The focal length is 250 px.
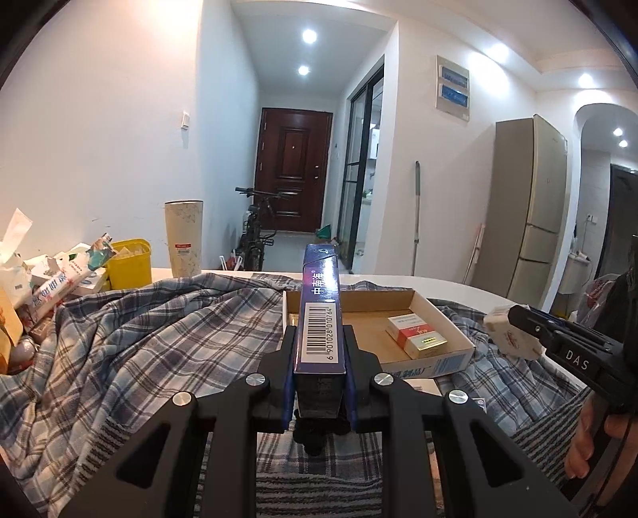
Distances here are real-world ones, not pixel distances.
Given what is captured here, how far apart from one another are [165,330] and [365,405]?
0.304m

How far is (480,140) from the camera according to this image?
142.0 cm

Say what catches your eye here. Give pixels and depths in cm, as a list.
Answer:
- long dark-blue carton [321,315]: 10.5 cm
- cardboard tray [368,322]: 38.3 cm

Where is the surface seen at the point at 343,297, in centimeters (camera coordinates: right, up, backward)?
(4.1, -4.8, -40.6)

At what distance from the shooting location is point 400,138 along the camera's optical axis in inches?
54.88

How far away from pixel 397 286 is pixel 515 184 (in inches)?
62.68

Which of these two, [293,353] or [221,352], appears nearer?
[293,353]

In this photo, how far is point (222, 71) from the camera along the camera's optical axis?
128.8cm

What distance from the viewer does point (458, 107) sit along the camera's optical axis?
1314 mm

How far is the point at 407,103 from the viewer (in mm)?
1304

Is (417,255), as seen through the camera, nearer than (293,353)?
No

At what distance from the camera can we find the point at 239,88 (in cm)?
187.3

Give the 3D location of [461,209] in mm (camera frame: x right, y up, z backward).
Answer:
(1097, 458, -1607)

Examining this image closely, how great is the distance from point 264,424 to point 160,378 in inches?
9.32

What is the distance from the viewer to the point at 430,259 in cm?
171.2

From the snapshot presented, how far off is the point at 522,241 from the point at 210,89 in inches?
93.96

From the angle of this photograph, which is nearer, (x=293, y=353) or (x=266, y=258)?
(x=293, y=353)

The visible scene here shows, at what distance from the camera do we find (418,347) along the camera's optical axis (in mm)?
290
